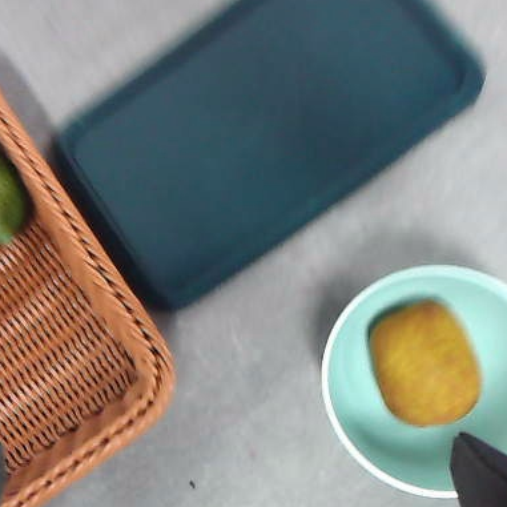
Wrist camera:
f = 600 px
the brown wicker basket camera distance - 410 millimetres.
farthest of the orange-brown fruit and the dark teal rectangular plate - The dark teal rectangular plate.
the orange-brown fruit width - 54 millimetres.
